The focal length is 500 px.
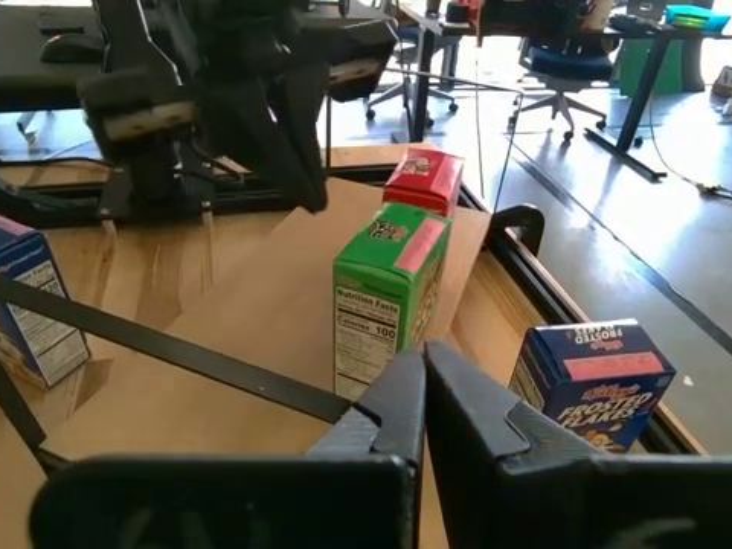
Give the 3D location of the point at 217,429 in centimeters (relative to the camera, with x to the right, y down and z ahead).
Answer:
(-9.2, 9.6, 31.0)

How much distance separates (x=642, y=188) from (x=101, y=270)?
113.35 inches

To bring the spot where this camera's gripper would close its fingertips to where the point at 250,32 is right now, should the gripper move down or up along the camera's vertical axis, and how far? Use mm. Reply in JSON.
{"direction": "up", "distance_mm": 152}

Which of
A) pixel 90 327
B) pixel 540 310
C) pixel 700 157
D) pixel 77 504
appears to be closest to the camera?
pixel 77 504

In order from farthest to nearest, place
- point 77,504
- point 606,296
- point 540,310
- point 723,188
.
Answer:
point 723,188, point 606,296, point 540,310, point 77,504

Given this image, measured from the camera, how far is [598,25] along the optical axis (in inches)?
85.62

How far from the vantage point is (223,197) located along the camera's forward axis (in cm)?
59.8

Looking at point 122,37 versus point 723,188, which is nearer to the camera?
point 122,37

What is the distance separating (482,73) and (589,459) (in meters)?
3.60

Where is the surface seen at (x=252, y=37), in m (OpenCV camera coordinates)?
(-0.062, -0.130, 0.273)

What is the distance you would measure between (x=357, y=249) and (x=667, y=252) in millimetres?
2369

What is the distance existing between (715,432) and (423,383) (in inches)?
68.19

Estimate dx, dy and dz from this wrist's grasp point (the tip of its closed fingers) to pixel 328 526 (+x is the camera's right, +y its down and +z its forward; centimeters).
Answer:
(-1.6, 0.0, -7.2)

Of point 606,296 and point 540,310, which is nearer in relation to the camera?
point 540,310

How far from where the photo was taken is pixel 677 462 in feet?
0.12

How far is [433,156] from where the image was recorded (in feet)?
1.17

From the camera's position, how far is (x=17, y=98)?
2.600 ft

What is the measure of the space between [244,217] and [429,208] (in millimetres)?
340

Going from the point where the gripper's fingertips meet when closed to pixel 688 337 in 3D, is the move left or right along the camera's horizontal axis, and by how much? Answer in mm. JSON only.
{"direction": "right", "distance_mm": 1140}

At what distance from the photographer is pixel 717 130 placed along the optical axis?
344.7 centimetres

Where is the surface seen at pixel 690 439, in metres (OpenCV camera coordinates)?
(0.236, 0.121, 0.352)

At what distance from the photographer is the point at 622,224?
7.753 ft

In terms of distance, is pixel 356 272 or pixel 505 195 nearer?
pixel 356 272

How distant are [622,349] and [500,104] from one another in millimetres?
3538

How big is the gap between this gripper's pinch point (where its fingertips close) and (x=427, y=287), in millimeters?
161

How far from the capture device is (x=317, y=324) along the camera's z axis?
1.281 feet

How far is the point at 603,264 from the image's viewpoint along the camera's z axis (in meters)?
2.08
